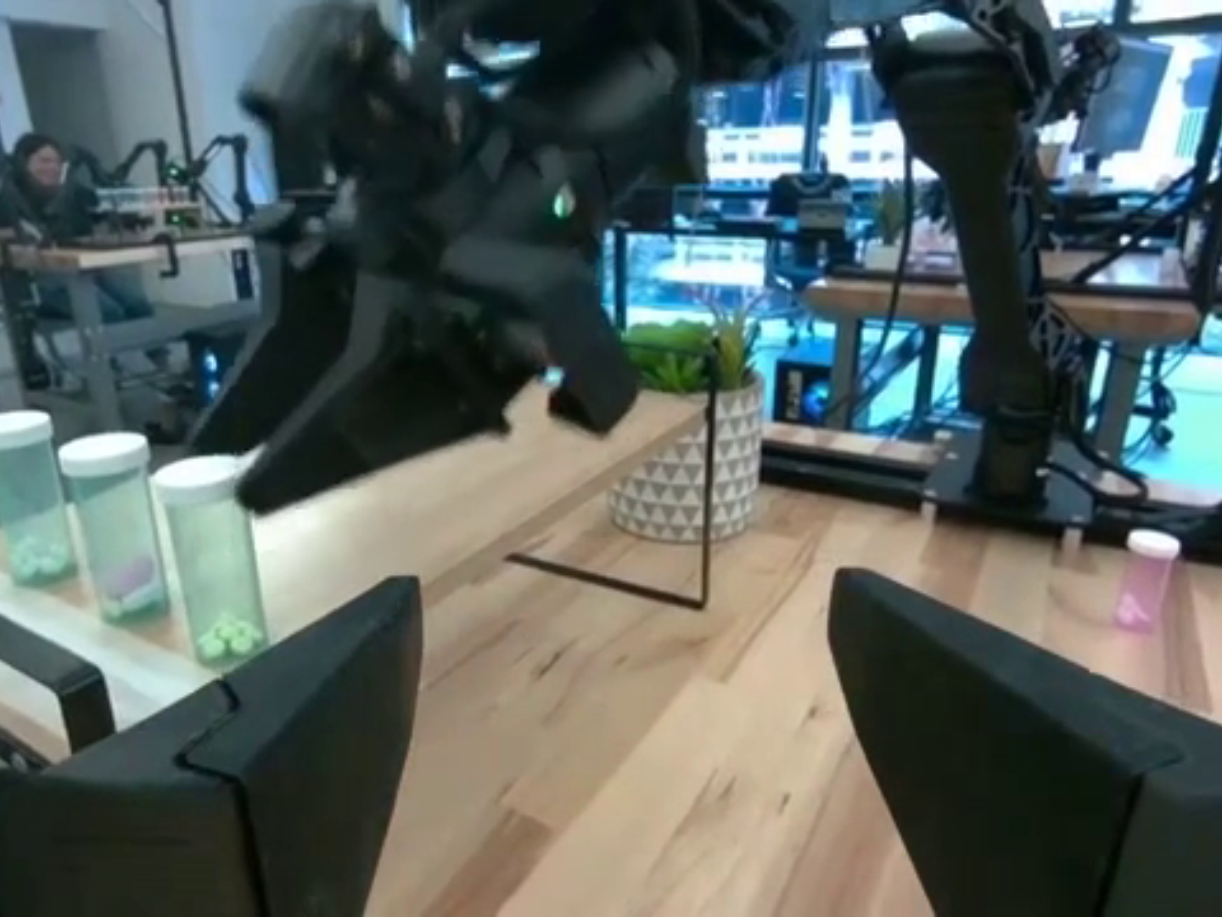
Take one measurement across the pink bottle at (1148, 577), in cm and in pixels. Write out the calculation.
Actual span ≈ 6.4 cm
Edges: (1139, 629), (1156, 533)
Apparent span = √((1156 − 1139)² + (629 − 533)²) = 97 px
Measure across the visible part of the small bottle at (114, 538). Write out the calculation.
Actual span ≈ 6.5 cm
Edges: (102, 437), (125, 624)
Apparent span = √((125 − 102)² + (624 − 437)²) = 188 px
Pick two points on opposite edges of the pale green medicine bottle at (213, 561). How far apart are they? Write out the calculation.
Actual span ≈ 2.4 cm
Edges: (174, 567), (254, 555)
Apparent span = √((254 − 174)² + (567 − 555)²) = 81 px
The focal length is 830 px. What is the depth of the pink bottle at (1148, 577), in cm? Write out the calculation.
Depth = focal length × actual span ÷ apparent span = 830 × 6.4 ÷ 97 = 54.8 cm
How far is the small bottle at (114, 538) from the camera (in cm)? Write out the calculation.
Depth = focal length × actual span ÷ apparent span = 830 × 6.5 ÷ 188 = 28.7 cm
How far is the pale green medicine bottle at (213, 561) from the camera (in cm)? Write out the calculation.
Depth = focal length × actual span ÷ apparent span = 830 × 2.4 ÷ 81 = 24.6 cm
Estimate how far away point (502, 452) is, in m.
0.444
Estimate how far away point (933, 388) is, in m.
2.796
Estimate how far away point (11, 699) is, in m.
0.227
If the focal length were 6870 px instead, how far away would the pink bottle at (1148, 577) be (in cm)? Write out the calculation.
Depth = focal length × actual span ÷ apparent span = 6870 × 6.4 ÷ 97 = 453.3 cm
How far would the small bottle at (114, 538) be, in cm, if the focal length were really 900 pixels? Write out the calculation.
Depth = focal length × actual span ÷ apparent span = 900 × 6.5 ÷ 188 = 31.1 cm
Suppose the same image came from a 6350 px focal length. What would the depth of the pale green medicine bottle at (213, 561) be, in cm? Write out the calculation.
Depth = focal length × actual span ÷ apparent span = 6350 × 2.4 ÷ 81 = 188.1 cm
